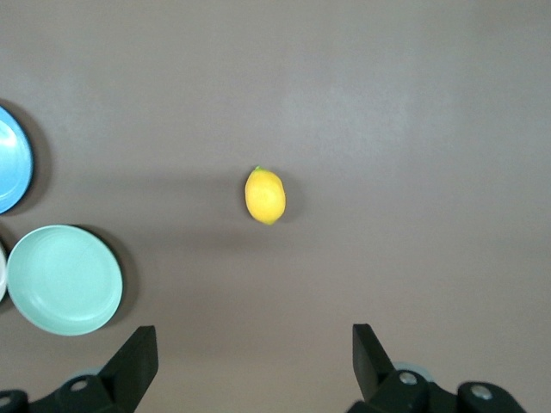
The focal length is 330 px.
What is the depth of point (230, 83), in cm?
51.6
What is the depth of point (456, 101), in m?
0.508
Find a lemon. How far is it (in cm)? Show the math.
Location: (265, 195)
Opposite edges: (265, 169), (265, 224)
Size in pixels = 224 − 169 = 55 px
Real size ≈ 8.4 cm
Depth = focal length × real size / size in pixels = 330 × 8.4 / 55 = 50.4 cm
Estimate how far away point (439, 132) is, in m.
0.517
